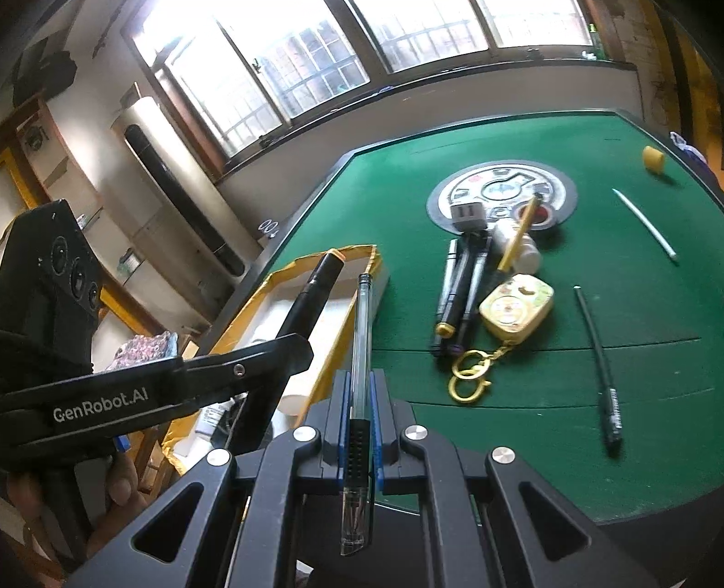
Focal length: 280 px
So is point (x=292, y=129) further from the camera than 60 cm, would you say? (yes/no)

Yes

What's the depth of point (x=176, y=180) in this frame? I need it in cm. Reply in plain English.

The distance from the camera to point (x=176, y=180) is 138 cm.

More than 90 cm between the camera and point (x=179, y=180)? (yes/no)

Yes

What's the distance to point (x=361, y=460) from the camera position? I need it in cm. Reply in plain English.

The z-distance from the camera to point (x=361, y=460) is 9 cm.

From where this photo was taken, how far away is point (x=185, y=346)? I need it in cm. Reply in plain English.

Point (x=185, y=346) is at a depth of 138 cm.

